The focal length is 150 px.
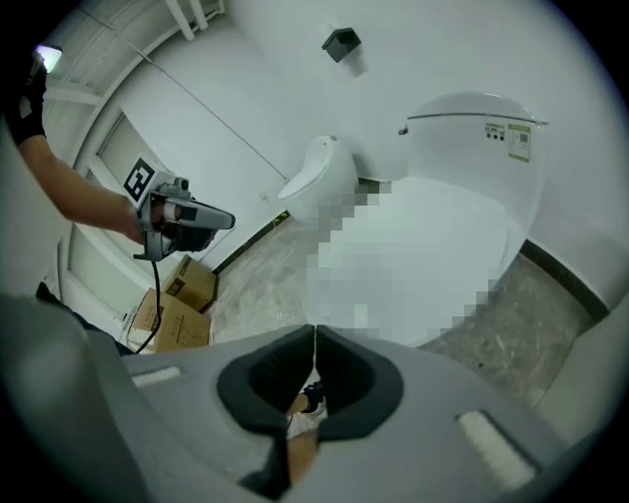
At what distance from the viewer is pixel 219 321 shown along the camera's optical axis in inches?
48.56

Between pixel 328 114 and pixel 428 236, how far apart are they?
1434 mm

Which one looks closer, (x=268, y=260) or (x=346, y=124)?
(x=346, y=124)

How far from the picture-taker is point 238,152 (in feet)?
4.534

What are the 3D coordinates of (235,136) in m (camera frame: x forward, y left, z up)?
(1.279, 0.858, 1.241)

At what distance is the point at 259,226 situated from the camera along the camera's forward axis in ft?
6.243

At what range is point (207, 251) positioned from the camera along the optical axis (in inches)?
71.86

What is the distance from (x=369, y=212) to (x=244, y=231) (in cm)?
184.4

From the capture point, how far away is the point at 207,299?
4.820 feet

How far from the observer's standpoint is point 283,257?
4.439ft

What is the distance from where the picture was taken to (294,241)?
1444 millimetres

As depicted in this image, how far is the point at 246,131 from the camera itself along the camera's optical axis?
128.6cm

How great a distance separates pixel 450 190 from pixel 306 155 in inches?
49.59

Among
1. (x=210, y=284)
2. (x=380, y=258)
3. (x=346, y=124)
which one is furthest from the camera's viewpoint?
(x=210, y=284)

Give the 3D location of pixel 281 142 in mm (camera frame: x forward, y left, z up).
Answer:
(1452, 377, 1224)

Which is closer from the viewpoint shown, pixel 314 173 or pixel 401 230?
pixel 401 230

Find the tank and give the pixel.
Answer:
(475, 135)

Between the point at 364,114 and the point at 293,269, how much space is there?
123.3cm
